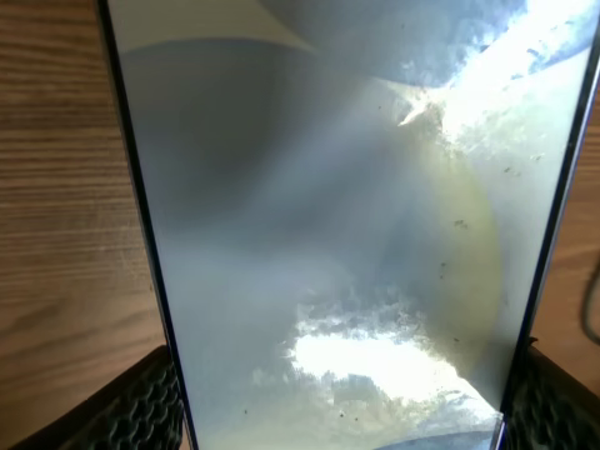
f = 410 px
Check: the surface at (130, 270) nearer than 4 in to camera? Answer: Nope
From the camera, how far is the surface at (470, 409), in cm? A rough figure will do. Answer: 9 cm
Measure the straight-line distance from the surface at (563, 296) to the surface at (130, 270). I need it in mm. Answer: 267 mm
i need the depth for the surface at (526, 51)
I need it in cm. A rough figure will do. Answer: 6 cm
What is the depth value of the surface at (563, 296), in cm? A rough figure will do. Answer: 26 cm
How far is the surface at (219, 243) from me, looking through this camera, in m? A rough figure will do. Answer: 0.08 m
